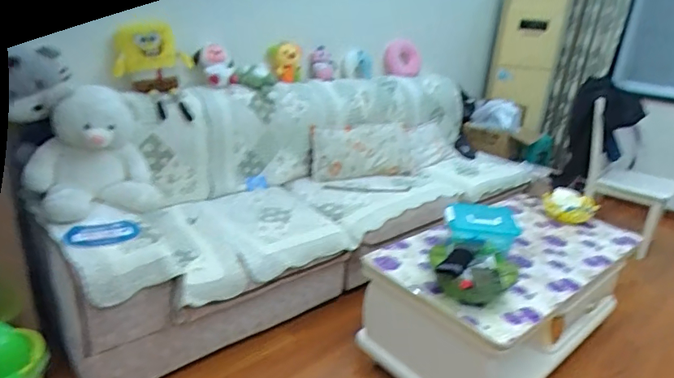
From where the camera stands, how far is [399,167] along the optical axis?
9.431 ft

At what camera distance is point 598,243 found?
212.7 centimetres

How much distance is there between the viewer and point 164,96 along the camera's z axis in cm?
182.6

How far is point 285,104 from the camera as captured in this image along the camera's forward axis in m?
2.168

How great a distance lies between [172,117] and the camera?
76.55 inches

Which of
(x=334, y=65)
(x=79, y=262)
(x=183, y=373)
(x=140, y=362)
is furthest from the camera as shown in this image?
(x=334, y=65)

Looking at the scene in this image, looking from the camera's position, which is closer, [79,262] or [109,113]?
[79,262]

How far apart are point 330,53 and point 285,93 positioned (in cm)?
32.5

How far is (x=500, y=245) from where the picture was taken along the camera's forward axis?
70.66 inches

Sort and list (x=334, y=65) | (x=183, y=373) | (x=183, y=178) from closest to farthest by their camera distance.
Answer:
1. (x=183, y=373)
2. (x=183, y=178)
3. (x=334, y=65)

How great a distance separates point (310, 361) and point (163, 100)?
4.015 ft

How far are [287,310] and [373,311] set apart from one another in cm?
40.8

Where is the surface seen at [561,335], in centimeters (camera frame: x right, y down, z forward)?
(95.8, 62.6, 196.6)

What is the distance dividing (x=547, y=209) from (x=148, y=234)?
184.3cm

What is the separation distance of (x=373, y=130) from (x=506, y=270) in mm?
1325

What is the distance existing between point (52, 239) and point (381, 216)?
1413 mm

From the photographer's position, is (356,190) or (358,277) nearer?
(358,277)

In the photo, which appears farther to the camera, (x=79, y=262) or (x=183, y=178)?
(x=183, y=178)

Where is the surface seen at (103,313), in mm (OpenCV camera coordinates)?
(-717, 383, 1415)

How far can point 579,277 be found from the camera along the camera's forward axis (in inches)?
69.65

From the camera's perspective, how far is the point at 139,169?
1.773 meters

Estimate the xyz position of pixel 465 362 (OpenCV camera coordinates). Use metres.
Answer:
(0.424, 0.571, 1.517)

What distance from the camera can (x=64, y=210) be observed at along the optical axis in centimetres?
151.9
